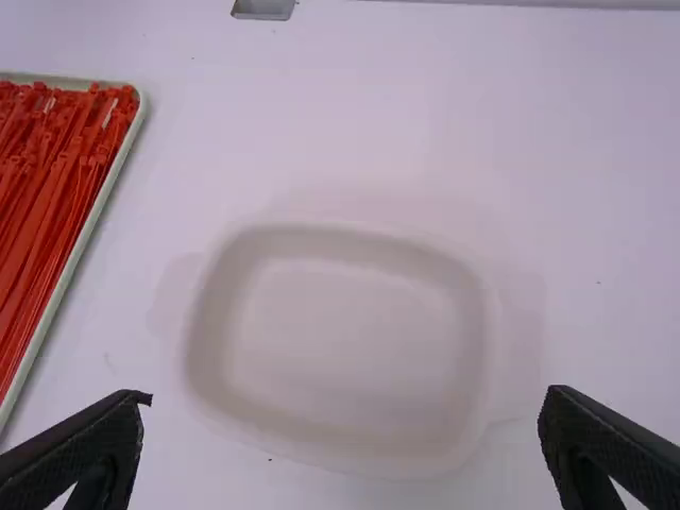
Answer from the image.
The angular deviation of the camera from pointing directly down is 23°.
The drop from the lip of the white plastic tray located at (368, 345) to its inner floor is 3.9 centimeters.
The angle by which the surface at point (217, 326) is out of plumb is 20°.
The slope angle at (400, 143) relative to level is 0°.
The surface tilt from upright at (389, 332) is 89°.
